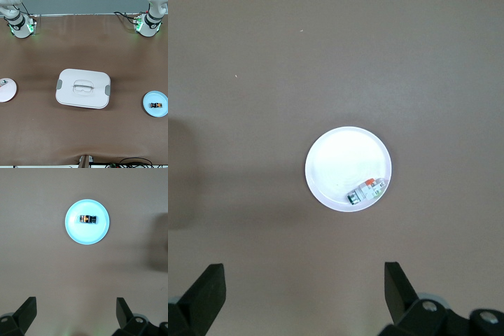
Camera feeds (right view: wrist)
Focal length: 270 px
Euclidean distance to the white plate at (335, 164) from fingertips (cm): 44
